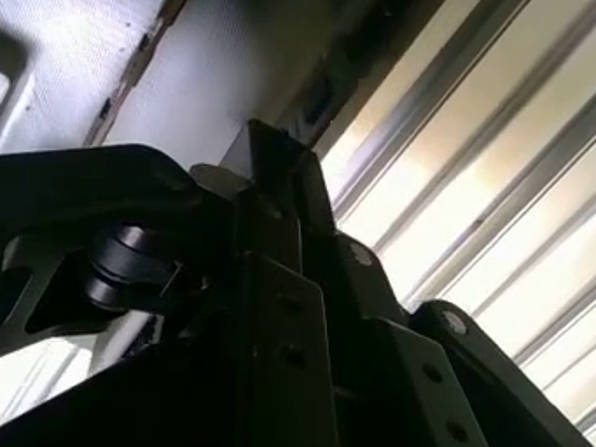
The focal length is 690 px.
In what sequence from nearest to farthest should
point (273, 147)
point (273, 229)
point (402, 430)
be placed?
point (402, 430) < point (273, 229) < point (273, 147)

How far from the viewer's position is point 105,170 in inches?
4.05

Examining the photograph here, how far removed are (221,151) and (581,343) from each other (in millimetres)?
128

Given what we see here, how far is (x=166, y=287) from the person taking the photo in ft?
0.357

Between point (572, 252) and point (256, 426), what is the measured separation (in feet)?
0.507

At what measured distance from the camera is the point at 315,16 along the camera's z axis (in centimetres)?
15.3

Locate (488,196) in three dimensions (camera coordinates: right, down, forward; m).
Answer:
(0.050, -0.007, 0.188)

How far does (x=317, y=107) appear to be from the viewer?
0.523ft

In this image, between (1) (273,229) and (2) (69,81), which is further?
(2) (69,81)

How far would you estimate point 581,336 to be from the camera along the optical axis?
21.7cm

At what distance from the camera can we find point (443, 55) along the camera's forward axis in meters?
0.166

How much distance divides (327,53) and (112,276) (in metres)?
0.079

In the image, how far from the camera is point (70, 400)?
0.074m

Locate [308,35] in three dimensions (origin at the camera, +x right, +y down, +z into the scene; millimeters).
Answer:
(2, -42, 155)

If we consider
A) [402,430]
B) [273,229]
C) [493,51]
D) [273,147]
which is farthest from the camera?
[493,51]

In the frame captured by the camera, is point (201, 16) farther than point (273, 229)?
Yes

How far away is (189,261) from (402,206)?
0.301 feet

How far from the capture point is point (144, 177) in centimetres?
10.6

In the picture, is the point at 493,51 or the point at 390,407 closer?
the point at 390,407

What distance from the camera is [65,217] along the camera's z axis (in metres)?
0.090

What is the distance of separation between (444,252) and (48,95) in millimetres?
114

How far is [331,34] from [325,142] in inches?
1.10

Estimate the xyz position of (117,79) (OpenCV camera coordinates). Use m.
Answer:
(-0.042, -0.033, 0.156)
